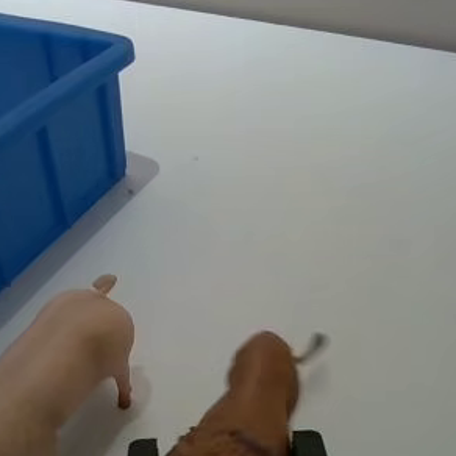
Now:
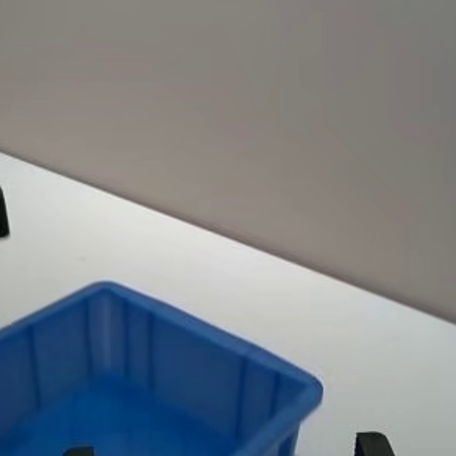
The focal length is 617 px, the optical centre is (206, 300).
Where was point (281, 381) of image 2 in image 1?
[89, 51]
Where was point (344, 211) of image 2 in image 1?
out of view
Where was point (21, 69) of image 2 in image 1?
out of view
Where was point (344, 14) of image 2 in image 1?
out of view
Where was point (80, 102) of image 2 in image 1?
out of view
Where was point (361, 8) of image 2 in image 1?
out of view
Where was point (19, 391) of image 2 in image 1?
out of view
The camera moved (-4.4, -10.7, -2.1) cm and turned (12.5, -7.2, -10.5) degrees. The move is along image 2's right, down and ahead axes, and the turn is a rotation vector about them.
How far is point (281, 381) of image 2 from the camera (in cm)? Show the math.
In image 1: (89, 51)
Lens distortion: small
With the camera's turn undone = (89, 51) rotated by (-12.5, 7.2, 10.5) degrees = (204, 190)
Parallax in y = 190 - 381 = -191 px
Pixels from centre = 190 - 300 = -110 px
Depth = (focal length * move down - pixels from centre * move ahead) / parallax = (617 * (-10.7) - (-110) * (-2.1)) / (-191) = (-6601.9 - 231) / (-191) = -6832.9 / (-191) = 35.8 cm
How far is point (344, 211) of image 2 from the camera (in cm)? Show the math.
In image 1: out of view, so can't triangulate
Estimated depth: about 56.5 cm
